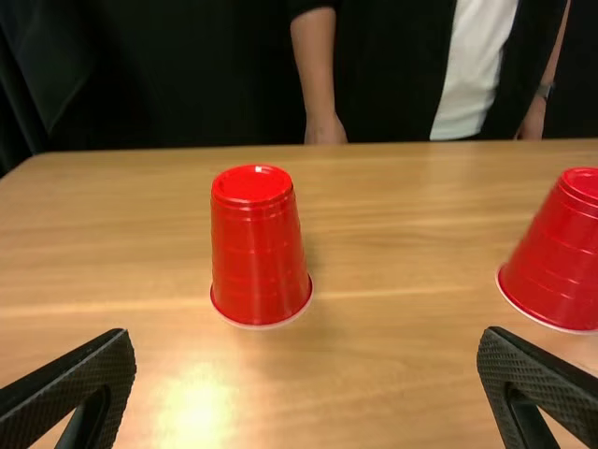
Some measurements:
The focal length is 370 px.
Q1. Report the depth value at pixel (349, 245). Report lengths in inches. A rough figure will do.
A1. 16 inches

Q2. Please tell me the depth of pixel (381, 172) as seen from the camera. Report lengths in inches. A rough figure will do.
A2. 21 inches

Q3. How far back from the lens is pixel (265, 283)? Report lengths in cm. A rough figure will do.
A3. 29 centimeters

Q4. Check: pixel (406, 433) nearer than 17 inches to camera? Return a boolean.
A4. true

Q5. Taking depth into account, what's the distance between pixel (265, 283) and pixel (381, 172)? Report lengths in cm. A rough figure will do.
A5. 32 centimeters

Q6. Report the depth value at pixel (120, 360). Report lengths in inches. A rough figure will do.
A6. 3 inches

